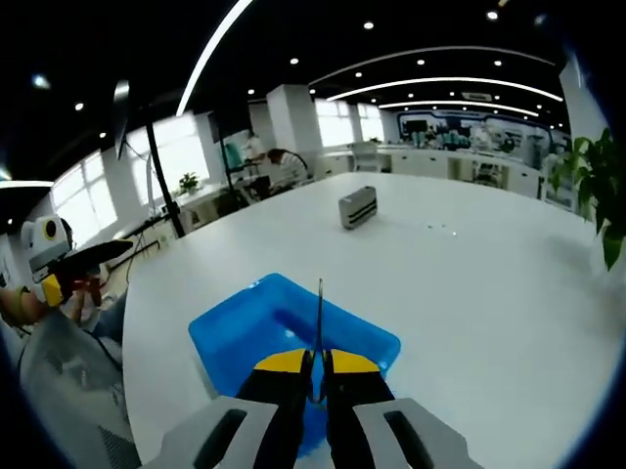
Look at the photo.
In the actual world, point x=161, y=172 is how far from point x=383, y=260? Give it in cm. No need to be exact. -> Somewhere around 92 centimetres.
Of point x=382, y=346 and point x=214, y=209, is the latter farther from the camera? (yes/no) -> Yes.
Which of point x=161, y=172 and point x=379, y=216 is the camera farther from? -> I'd go with point x=161, y=172.
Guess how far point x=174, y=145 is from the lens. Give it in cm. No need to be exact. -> That's 308 centimetres.
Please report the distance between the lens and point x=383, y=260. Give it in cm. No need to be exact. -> Close to 31 centimetres.
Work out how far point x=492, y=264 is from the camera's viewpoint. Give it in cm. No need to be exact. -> Maybe 24 centimetres.
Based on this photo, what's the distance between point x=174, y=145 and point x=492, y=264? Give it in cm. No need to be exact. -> Estimated: 477 centimetres.
